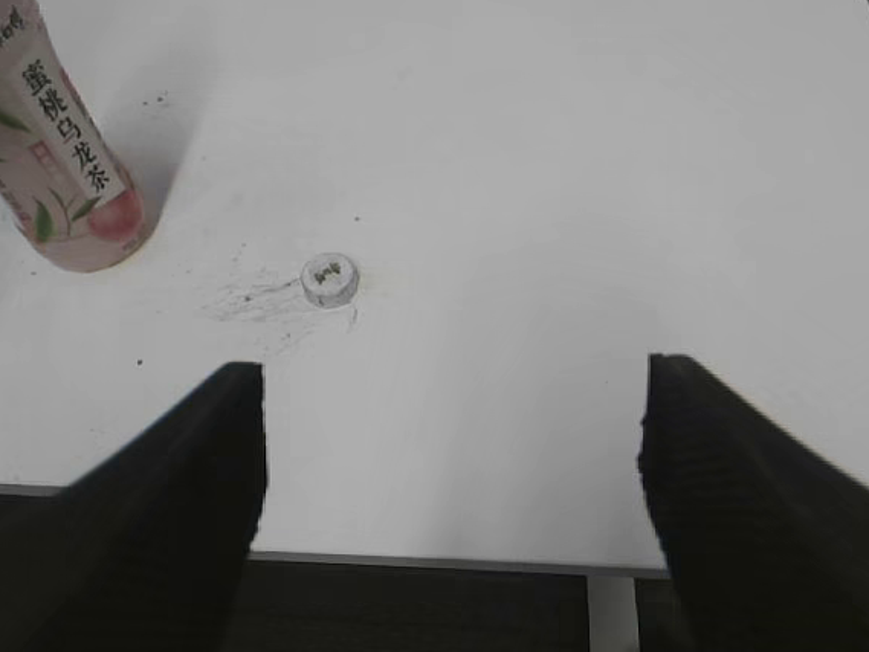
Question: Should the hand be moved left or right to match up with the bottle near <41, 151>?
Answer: left

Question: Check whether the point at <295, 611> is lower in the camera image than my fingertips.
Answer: yes

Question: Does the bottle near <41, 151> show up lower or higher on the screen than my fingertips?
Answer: higher

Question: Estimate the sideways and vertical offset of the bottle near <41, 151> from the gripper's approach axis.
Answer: 19.1cm to the left, 2.9cm down

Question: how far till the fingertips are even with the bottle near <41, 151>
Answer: 24.9cm

